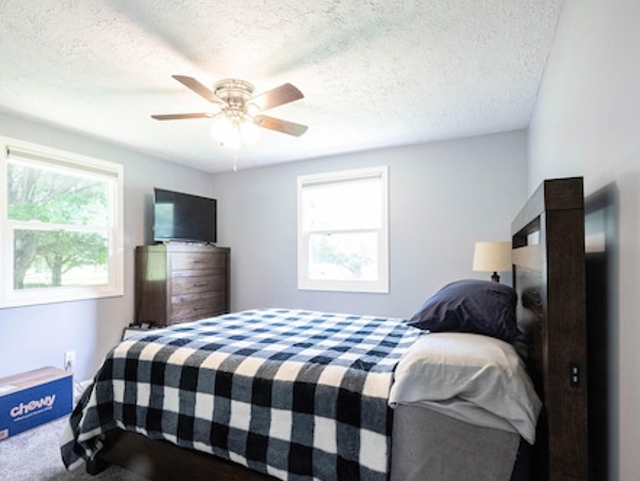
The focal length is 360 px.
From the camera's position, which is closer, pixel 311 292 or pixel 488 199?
pixel 488 199

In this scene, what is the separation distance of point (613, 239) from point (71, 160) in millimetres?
3819

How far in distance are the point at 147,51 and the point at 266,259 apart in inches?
107

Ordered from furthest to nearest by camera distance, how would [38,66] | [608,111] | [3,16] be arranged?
[38,66] > [3,16] > [608,111]

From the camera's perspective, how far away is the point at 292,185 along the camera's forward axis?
168 inches

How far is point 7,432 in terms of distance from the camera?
230 cm

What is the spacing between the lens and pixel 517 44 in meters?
2.03

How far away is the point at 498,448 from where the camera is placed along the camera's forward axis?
119cm

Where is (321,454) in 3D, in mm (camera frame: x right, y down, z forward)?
(3, 852, 1387)

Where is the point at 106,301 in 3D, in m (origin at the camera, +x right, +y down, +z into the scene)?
(-2.12, 0.61, 3.42)

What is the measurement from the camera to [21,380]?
2.55 meters

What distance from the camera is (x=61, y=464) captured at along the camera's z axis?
204cm

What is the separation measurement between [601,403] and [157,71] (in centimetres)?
265

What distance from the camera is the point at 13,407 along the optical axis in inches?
92.3

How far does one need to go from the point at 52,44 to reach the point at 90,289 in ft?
7.23

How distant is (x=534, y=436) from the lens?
1.15 meters

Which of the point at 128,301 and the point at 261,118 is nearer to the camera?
the point at 261,118

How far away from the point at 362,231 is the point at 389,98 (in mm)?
1575

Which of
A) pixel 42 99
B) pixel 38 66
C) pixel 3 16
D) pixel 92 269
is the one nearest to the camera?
pixel 3 16

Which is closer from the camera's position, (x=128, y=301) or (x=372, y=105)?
(x=372, y=105)

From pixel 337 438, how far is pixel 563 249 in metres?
1.03

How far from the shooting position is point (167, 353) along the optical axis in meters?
1.81

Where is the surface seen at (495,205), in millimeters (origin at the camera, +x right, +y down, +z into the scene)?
(1601, -309, 3377)
